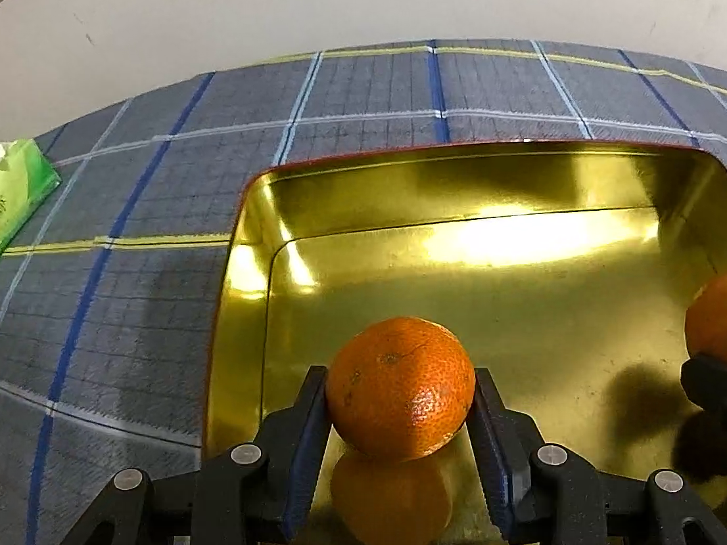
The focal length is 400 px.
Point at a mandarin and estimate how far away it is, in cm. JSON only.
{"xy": [400, 383], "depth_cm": 9.5}
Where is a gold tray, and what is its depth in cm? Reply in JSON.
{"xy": [564, 259], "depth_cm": 18.8}
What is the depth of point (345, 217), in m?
0.190
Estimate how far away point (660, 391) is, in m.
0.146
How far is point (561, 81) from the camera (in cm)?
29.5
